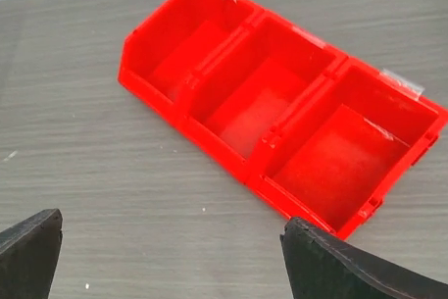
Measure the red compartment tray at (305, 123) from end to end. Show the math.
True size ≈ 35.5 cm
Opposite edges: (140, 25), (394, 180)
Size in the image = sqrt((394 - 140)^2 + (180 - 25)^2) = 298 px
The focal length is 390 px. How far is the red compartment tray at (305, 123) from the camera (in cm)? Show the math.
Depth = focal length * true size / size in the image = 390 * 35.5 / 298 = 46.5 cm
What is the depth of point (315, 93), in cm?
41.4
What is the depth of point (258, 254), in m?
0.444
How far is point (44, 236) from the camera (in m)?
0.133
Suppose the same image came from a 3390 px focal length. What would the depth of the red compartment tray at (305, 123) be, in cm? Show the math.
Depth = focal length * true size / size in the image = 3390 * 35.5 / 298 = 403.8 cm
